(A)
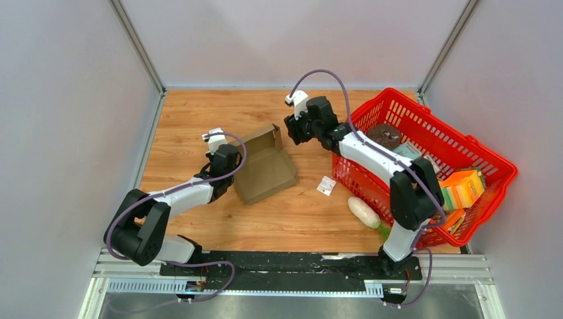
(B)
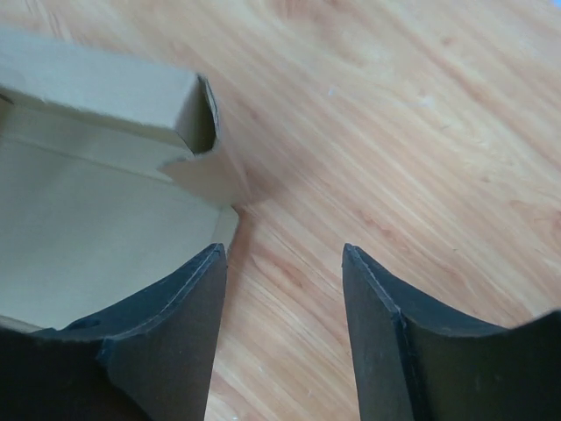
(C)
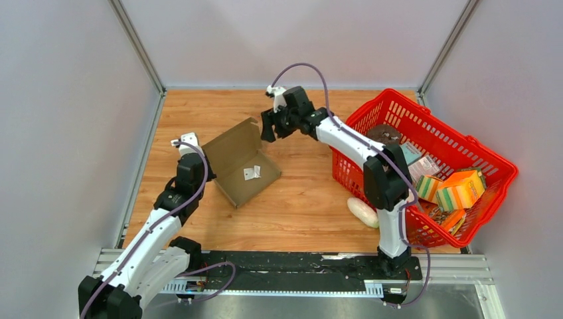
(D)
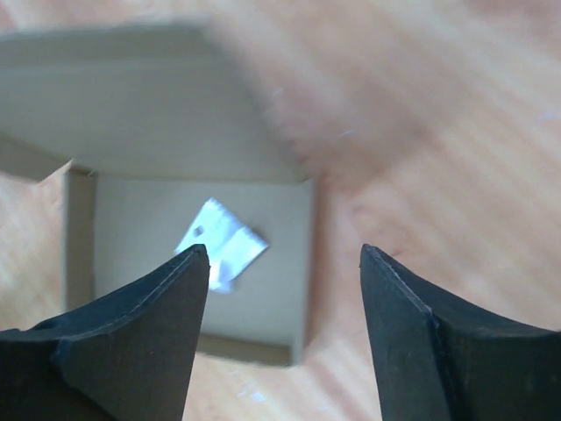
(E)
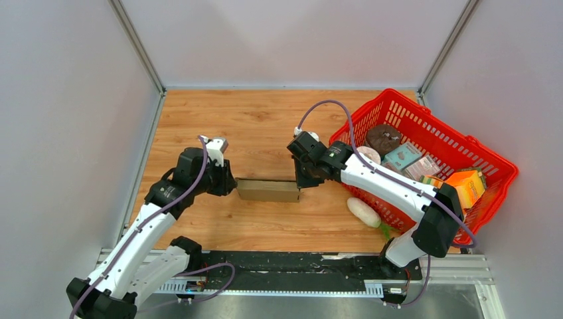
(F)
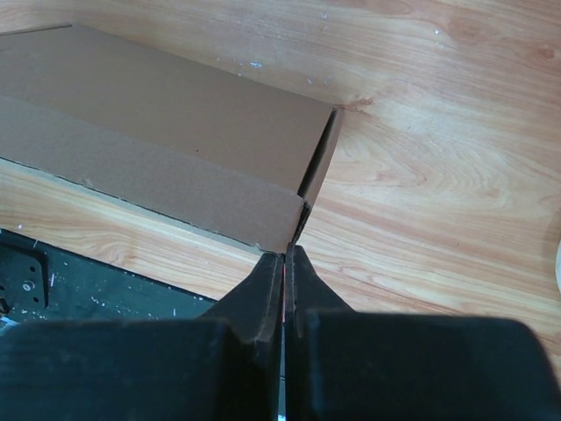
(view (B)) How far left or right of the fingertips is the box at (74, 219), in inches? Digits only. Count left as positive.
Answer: 6.3
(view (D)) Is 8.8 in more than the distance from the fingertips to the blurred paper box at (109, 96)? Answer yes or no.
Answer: Yes.
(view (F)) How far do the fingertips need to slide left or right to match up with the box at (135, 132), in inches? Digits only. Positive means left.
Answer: 2.1
